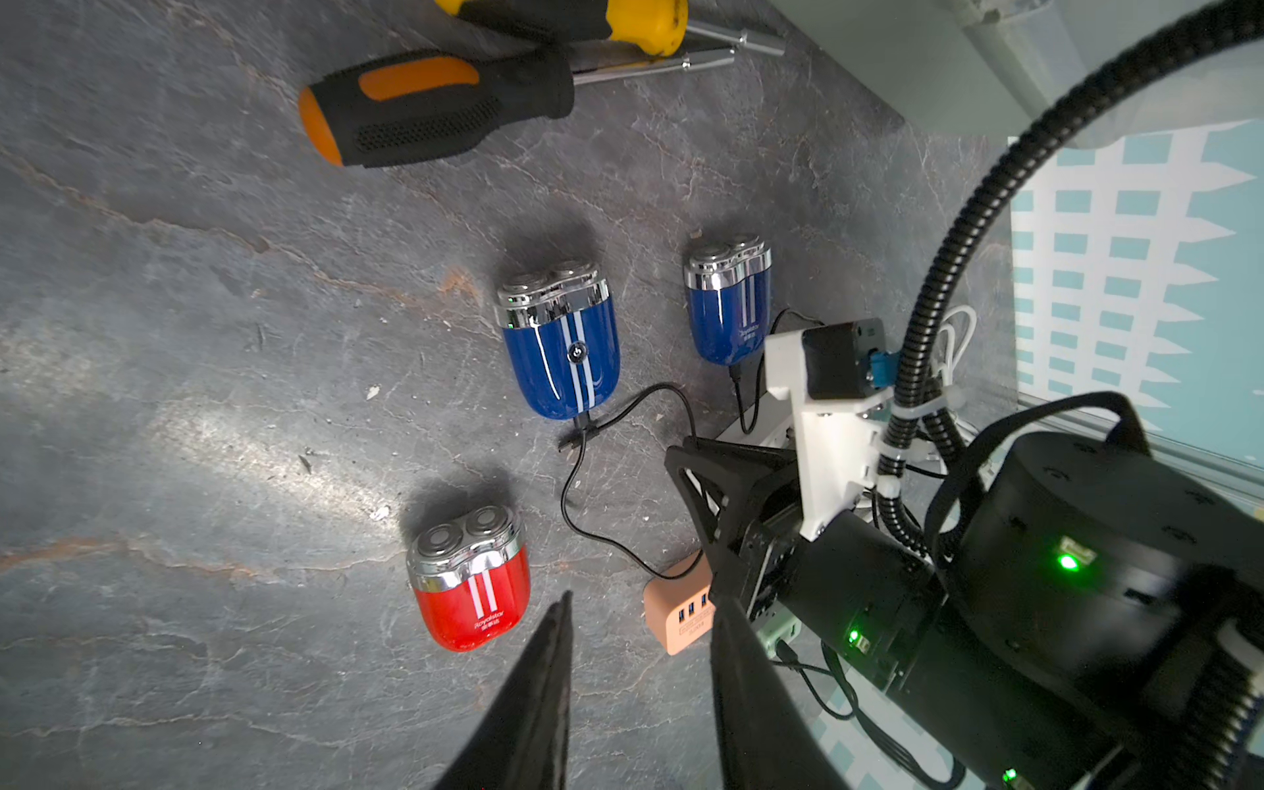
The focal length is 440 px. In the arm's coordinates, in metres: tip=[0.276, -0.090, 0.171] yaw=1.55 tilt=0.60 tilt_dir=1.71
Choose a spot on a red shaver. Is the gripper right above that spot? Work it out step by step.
Red shaver: at (471, 581)
Spot straight below the gripper: (457, 389)
Error right in the image ≈ -0.013 m, ignoring height (the point only appears right of the landing spot because of the viewpoint)
Error up in the image ≈ -0.082 m
Image right, in the arm's axes = (cos(yaw), sin(yaw)) = (cos(1.55), sin(1.55)) = (0.021, 1.000)
Image up, in the arm's axes = (-sin(yaw), cos(yaw)) = (-1.000, 0.021)
Move = error right × image right + error up × image up = -0.013 × (0.021, 1.000) + (-0.082) × (-1.000, 0.021) = (0.082, -0.015) m
Goal = tip + move = (0.276, -0.090) + (0.082, -0.015) = (0.358, -0.105) m
Distance to move = √(0.082² + (-0.015)²) = 0.083 m
Lined up (within 0.02 m)? 0.083 ≥ 0.02, so no
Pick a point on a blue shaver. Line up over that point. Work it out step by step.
Blue shaver: at (561, 349)
Spot straight below the gripper: (457, 389)
Error right in the image ≈ 0.041 m
Error up in the image ≈ 0.021 m
Image right, in the arm's axes = (cos(yaw), sin(yaw)) = (cos(1.55), sin(1.55)) = (0.021, 1.000)
Image up, in the arm's axes = (-sin(yaw), cos(yaw)) = (-1.000, 0.021)
Move = error right × image right + error up × image up = 0.041 × (0.021, 1.000) + 0.021 × (-1.000, 0.021) = (-0.020, 0.041) m
Goal = tip + move = (0.276, -0.090) + (-0.020, 0.041) = (0.256, -0.049) m
Distance to move = √((-0.020)² + 0.041²) = 0.046 m
Lined up before the move (within 0.02 m)? 0.046 ≥ 0.02, so no
